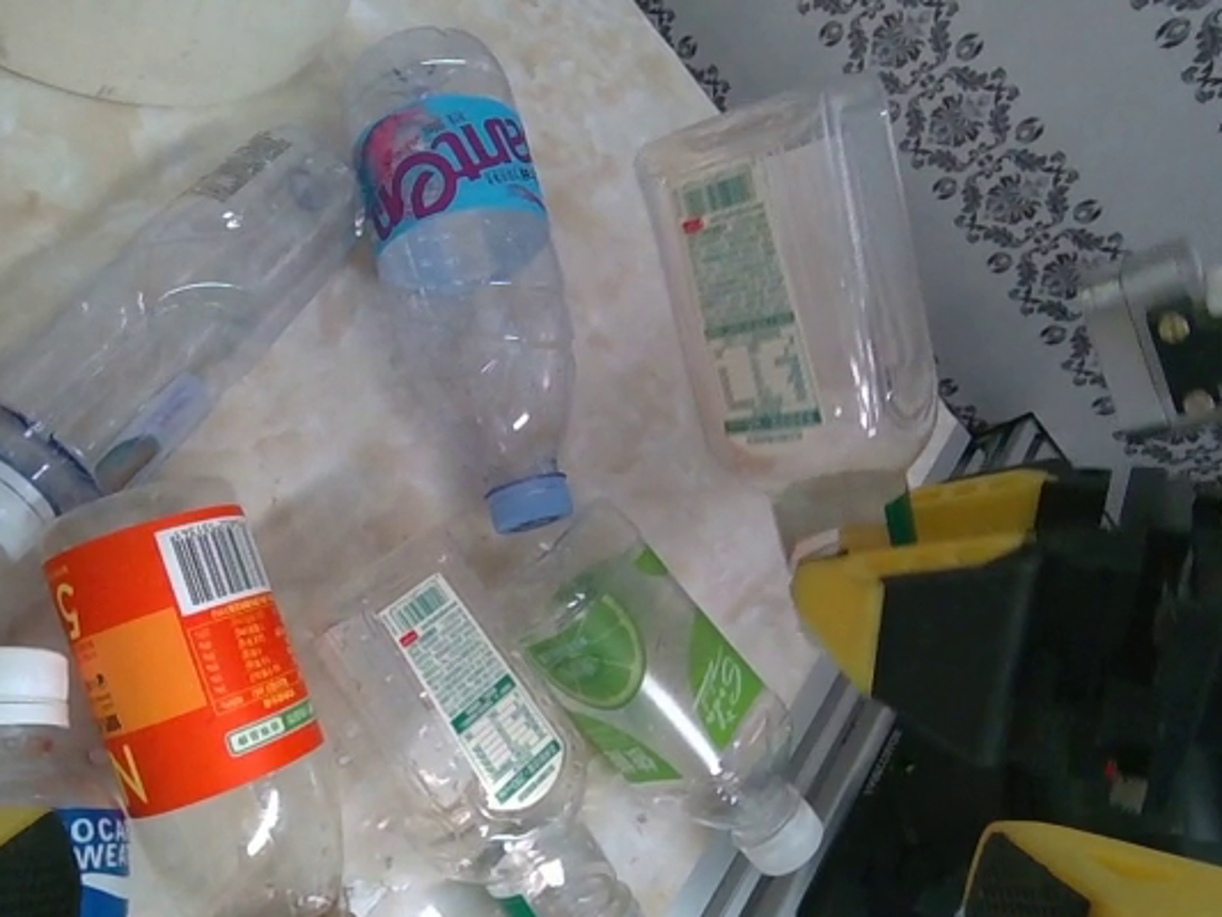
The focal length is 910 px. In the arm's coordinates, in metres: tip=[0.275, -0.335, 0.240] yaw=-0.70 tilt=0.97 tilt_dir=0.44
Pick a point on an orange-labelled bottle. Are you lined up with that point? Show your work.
Orange-labelled bottle: at (189, 686)
Spot straight below the gripper: (157, 884)
Error right in the picture ≈ -0.005 m, after correcting for the viewing angle (in raw pixels, the point is right of the landing spot)
Error up in the picture ≈ 0.049 m
Picture right, in the arm's axes = (cos(yaw), sin(yaw)) = (cos(-0.70), sin(-0.70)) = (0.765, -0.644)
Picture up, in the arm's axes = (-sin(yaw), cos(yaw)) = (0.644, 0.765)
Move = error right * picture right + error up * picture up = -0.005 * (0.765, -0.644) + 0.049 * (0.644, 0.765) = (0.028, 0.041) m
Goal = tip + move = (0.275, -0.335) + (0.028, 0.041) = (0.303, -0.294) m
Distance to move = sqrt(0.028^2 + 0.041^2) = 0.050 m
Lined up (within 0.02 m)? 0.050 >= 0.02, so no
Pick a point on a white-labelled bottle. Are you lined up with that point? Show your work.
White-labelled bottle: at (473, 707)
Spot straight below the gripper: (157, 884)
Error right in the picture ≈ 0.079 m
Error up in the picture ≈ 0.052 m
Picture right, in the arm's axes = (cos(yaw), sin(yaw)) = (cos(-0.70), sin(-0.70)) = (0.765, -0.644)
Picture up, in the arm's axes = (-sin(yaw), cos(yaw)) = (0.644, 0.765)
Move = error right * picture right + error up * picture up = 0.079 * (0.765, -0.644) + 0.052 * (0.644, 0.765) = (0.094, -0.011) m
Goal = tip + move = (0.275, -0.335) + (0.094, -0.011) = (0.369, -0.346) m
Distance to move = sqrt(0.094^2 + (-0.011)^2) = 0.095 m
Lined up (within 0.02 m)? 0.095 >= 0.02, so no
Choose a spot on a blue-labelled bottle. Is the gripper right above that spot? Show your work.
Blue-labelled bottle: at (464, 179)
Spot straight below the gripper: (157, 884)
Error right in the picture ≈ 0.062 m
Error up in the picture ≈ 0.241 m
Picture right, in the arm's axes = (cos(yaw), sin(yaw)) = (cos(-0.70), sin(-0.70)) = (0.765, -0.644)
Picture up, in the arm's axes = (-sin(yaw), cos(yaw)) = (0.644, 0.765)
Move = error right * picture right + error up * picture up = 0.062 * (0.765, -0.644) + 0.241 * (0.644, 0.765) = (0.203, 0.144) m
Goal = tip + move = (0.275, -0.335) + (0.203, 0.144) = (0.478, -0.191) m
Distance to move = sqrt(0.203^2 + 0.144^2) = 0.249 m
Lined up (within 0.02 m)? 0.249 >= 0.02, so no
